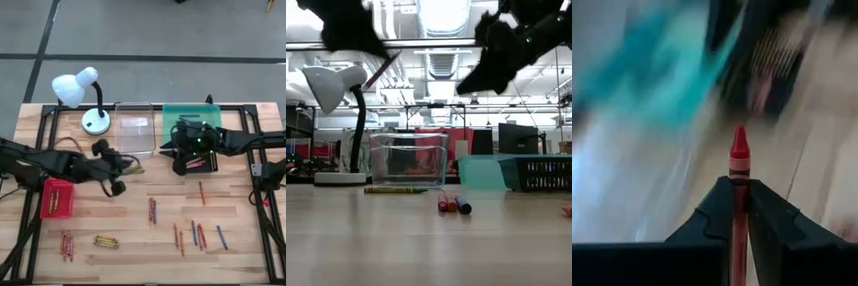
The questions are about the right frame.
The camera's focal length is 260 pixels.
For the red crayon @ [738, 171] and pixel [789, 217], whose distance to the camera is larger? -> I think the red crayon @ [738, 171].
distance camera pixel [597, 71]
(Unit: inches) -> 17.1 in.
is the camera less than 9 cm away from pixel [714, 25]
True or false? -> False.
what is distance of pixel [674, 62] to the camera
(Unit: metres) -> Pixel [674, 62] sits about 0.489 m away.
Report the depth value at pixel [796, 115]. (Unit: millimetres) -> Maybe 384 mm.
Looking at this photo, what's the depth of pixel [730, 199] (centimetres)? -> About 8.3 cm from the camera.
